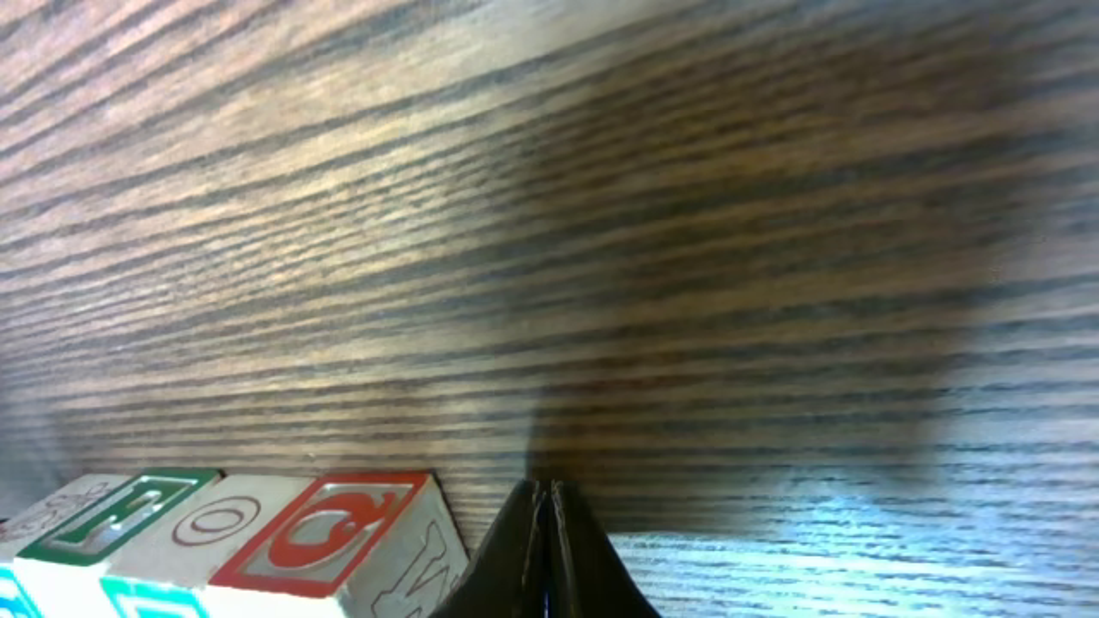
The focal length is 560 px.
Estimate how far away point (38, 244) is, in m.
0.12
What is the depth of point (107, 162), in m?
0.10
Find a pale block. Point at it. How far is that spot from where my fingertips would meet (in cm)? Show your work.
Where the fingertips would meet: at (543, 511), depth ≈ 9.5 cm
Pale block: at (356, 555), depth ≈ 8.8 cm
Ahead = object depth - fingertip depth = 8.8 - 9.5 = -0.7 cm
Right of the fingertips ≈ -3.0 cm
Down from the fingertips ≈ 0.4 cm
Straight-line distance = √(ahead² + right² + down²) = √((-0.7)² + (-3.0)² + 0.4²) = 3.1 cm
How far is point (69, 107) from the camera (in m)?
0.10
